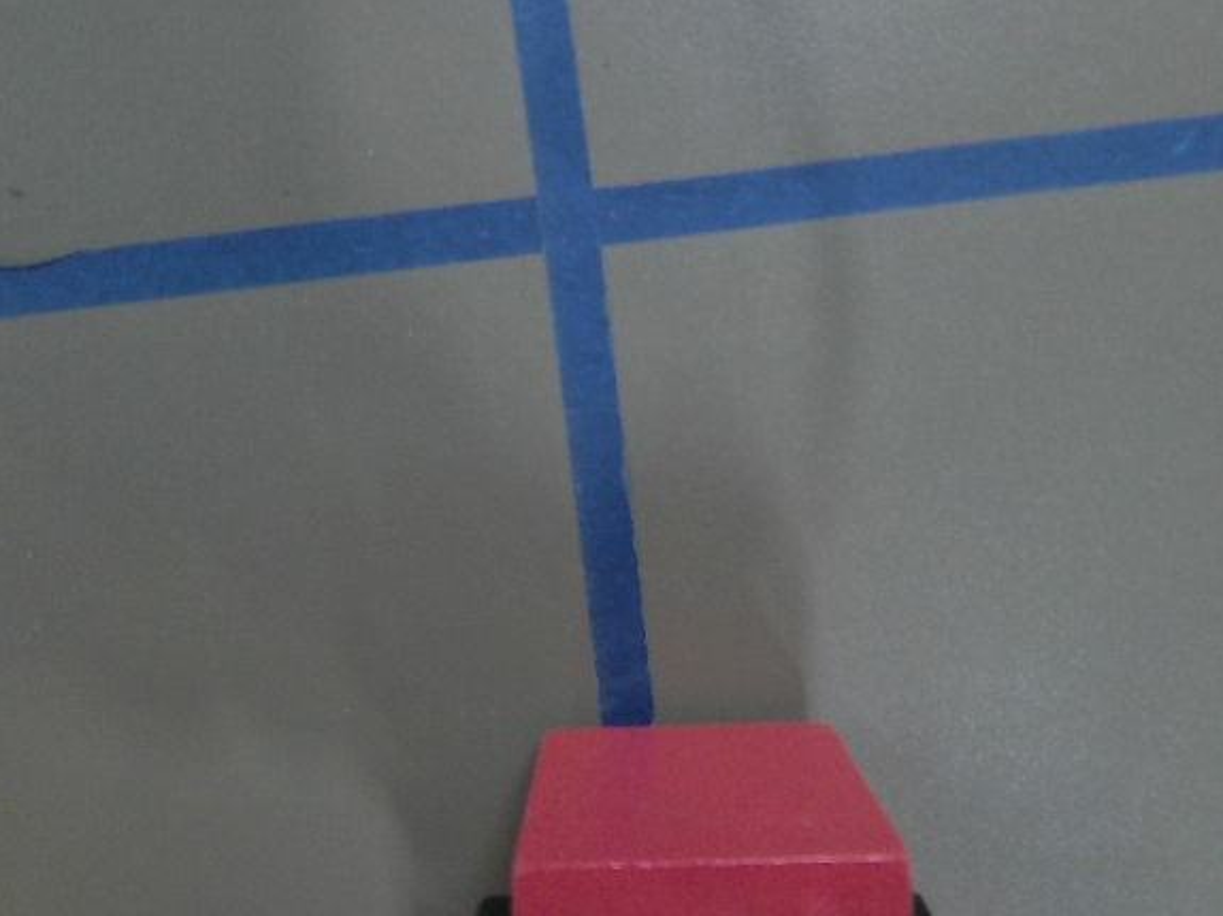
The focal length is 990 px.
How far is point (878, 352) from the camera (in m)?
0.18
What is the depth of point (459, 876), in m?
0.18
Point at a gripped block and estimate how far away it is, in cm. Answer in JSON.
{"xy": [706, 821], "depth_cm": 13.7}
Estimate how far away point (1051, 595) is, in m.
0.18
